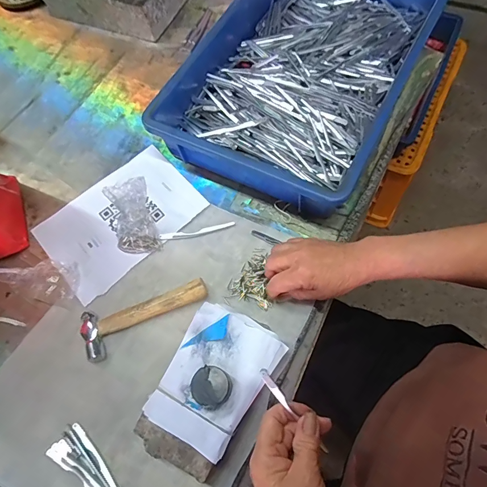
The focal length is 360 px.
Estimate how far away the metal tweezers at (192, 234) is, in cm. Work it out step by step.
Edges: (159, 239), (234, 225)
Real size parallel to the image plane ≈ 10.4 cm
Size in the image = √((234 - 159)² + (239 - 225)²) = 76 px
Distance from the camera = focal length · real size / size in the image = 360 · 10.4 / 76 = 49.3 cm
